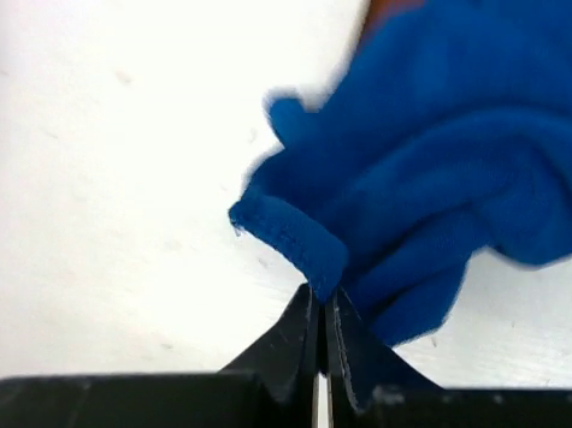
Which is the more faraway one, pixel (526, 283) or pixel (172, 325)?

pixel (172, 325)

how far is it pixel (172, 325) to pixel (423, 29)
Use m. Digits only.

0.234

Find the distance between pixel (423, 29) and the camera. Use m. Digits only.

0.219

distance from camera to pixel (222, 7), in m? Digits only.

0.290

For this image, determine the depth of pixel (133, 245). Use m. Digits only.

0.324

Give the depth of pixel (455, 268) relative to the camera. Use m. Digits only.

0.212

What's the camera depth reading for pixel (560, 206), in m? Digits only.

0.206

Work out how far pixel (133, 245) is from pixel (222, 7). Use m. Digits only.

0.161

